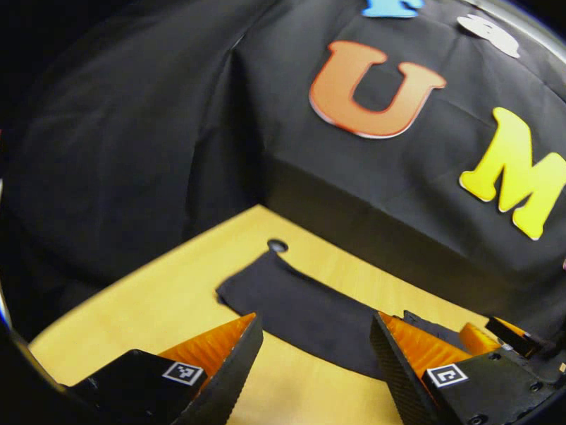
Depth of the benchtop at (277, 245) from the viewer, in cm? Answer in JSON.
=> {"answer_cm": 53}
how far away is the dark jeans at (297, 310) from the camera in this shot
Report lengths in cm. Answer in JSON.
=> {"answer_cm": 35}
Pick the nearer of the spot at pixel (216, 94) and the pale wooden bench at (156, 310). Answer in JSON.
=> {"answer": "pale wooden bench at (156, 310)"}
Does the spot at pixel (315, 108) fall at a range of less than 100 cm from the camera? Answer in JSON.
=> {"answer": true}
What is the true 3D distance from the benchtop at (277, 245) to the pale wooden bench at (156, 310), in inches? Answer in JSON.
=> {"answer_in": 13}
